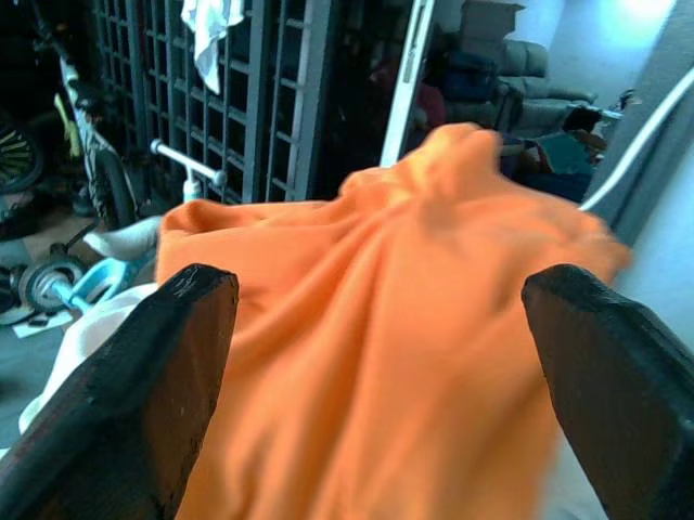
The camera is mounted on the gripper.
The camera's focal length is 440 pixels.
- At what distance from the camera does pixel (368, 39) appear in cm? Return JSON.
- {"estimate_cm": 104.0}
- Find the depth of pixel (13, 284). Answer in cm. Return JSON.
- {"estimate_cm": 117.5}
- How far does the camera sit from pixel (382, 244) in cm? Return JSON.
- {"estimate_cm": 17.9}
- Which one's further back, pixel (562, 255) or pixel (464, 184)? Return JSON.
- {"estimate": "pixel (464, 184)"}
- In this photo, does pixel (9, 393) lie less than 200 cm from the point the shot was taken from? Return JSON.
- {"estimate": true}
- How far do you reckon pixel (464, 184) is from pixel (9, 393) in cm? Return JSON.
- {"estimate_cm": 119.6}
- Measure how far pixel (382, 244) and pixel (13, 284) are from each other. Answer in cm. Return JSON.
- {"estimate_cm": 135.2}
